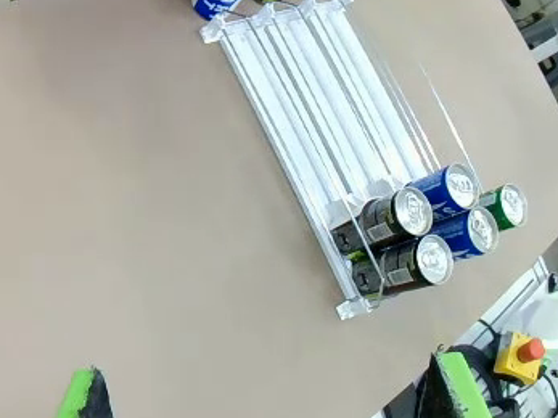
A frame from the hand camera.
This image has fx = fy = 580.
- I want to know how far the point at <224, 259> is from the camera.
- Approx. 23.9in.
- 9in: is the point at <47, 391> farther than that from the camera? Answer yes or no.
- Yes.
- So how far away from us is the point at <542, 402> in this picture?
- Approx. 40.0in.
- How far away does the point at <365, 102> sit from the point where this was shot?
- Approx. 30.2in.
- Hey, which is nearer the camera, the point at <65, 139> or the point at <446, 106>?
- The point at <65, 139>.
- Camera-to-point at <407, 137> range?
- Approx. 31.2in.
